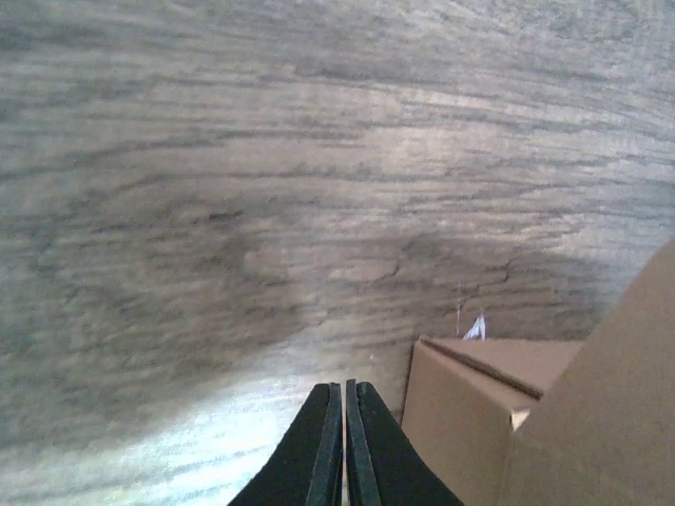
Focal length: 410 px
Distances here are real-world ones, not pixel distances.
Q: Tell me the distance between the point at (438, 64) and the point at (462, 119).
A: 1.8 cm.
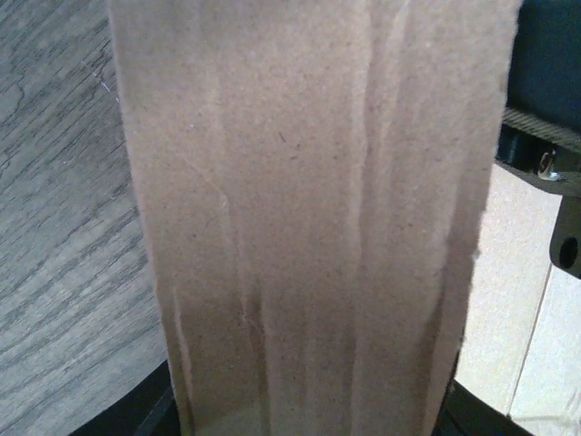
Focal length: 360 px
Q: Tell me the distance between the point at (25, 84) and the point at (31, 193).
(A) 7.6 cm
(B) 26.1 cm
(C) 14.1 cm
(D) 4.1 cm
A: (D)
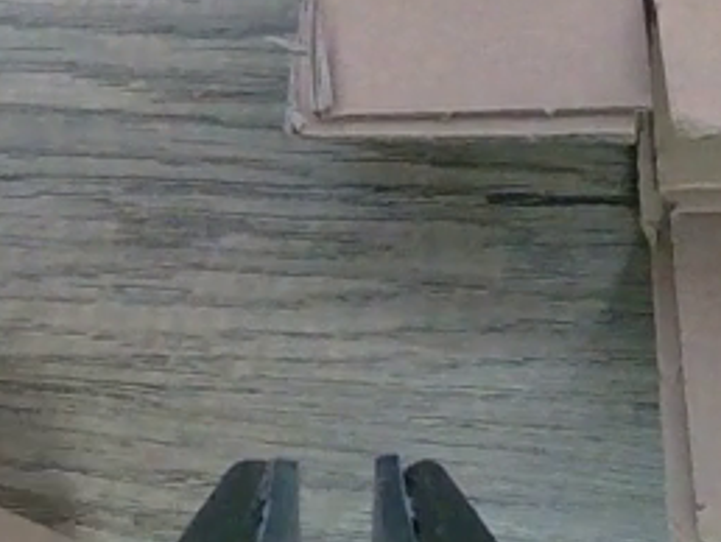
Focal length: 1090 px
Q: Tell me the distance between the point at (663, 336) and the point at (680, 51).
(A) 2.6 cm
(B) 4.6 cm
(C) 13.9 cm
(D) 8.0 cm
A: (B)
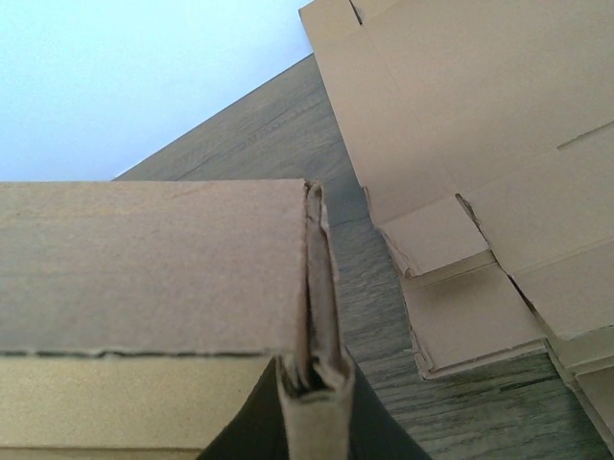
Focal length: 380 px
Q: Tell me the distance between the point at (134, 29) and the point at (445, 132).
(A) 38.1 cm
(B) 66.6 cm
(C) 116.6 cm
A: (A)
